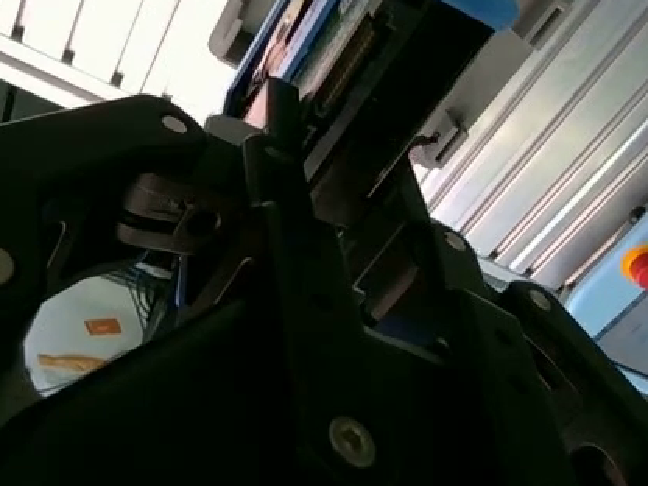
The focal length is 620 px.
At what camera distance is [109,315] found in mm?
1532

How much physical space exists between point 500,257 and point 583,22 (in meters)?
0.214

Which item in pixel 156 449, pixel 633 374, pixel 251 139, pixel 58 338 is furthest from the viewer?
pixel 58 338

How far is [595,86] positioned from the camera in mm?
466

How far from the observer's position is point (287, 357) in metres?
0.074

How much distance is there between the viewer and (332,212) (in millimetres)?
144

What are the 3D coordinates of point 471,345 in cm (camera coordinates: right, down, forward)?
(2.1, 1.5, 9.3)

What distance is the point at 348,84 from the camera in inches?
5.30

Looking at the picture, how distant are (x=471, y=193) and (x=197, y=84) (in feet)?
0.795

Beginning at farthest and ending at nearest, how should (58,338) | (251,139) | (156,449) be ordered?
(58,338), (251,139), (156,449)

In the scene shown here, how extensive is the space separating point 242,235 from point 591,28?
16.61 inches

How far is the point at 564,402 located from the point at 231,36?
1.224ft

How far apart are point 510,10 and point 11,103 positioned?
136.4cm

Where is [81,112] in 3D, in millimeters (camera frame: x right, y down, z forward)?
(-40, -21, 98)

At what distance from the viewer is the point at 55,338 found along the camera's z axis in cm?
158.1

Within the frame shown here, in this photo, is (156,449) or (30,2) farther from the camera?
(30,2)

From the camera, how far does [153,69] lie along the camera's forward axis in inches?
17.82

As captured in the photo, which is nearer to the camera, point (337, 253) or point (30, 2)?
point (337, 253)

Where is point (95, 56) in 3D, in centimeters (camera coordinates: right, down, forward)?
(-17.3, -14.1, 44.6)

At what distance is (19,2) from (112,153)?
0.408 meters

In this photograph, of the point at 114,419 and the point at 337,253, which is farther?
the point at 337,253

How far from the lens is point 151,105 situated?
108 mm

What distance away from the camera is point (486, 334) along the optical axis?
96 millimetres
